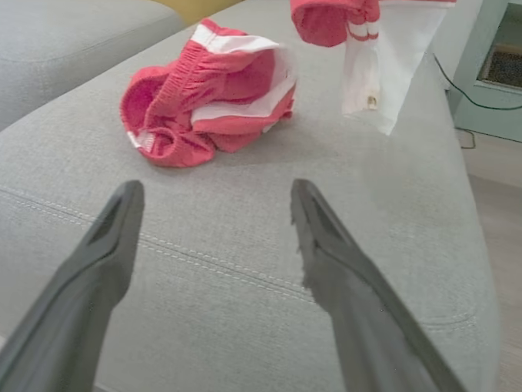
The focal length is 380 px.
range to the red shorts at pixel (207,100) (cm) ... 35.1
